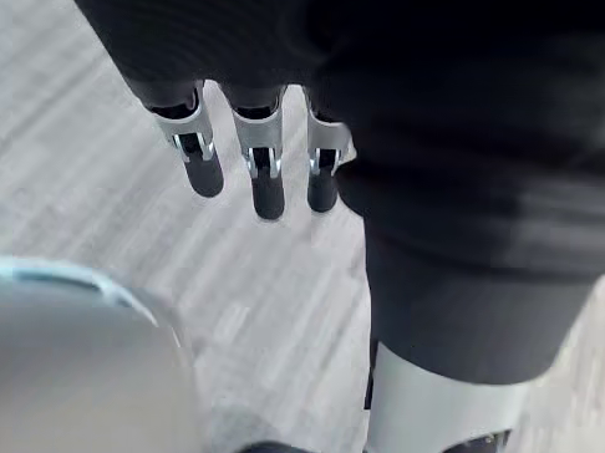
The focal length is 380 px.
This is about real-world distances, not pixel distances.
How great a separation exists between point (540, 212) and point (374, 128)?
0.03 m

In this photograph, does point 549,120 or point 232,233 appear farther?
point 232,233

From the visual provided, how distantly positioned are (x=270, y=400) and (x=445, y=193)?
2.007ft

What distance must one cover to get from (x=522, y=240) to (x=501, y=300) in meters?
0.01

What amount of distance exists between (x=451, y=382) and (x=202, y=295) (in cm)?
56.2

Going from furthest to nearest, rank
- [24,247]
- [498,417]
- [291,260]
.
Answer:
[291,260] → [24,247] → [498,417]

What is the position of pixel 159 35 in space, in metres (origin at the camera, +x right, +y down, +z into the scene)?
(-0.027, -0.036, 0.078)

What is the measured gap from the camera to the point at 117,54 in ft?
0.29

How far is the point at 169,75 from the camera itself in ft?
0.30

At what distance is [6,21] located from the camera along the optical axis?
56.9cm

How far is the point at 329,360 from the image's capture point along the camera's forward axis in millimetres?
654

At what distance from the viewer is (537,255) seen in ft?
0.19

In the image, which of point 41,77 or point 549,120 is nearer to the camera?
point 549,120

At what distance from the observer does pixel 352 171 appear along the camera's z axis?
76 mm

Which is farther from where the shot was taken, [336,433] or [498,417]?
[336,433]

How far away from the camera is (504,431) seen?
0.08 metres

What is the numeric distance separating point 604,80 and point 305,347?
63.6cm

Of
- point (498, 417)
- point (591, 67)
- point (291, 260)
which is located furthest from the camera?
point (291, 260)

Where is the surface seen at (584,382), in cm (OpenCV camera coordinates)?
(80.0, 44.3, 97.0)

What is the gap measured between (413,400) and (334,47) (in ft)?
0.22

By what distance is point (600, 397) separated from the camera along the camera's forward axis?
99.1cm

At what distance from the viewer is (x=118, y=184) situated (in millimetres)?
584

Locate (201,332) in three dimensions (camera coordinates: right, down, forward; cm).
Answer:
(-15.3, 16.2, 57.9)
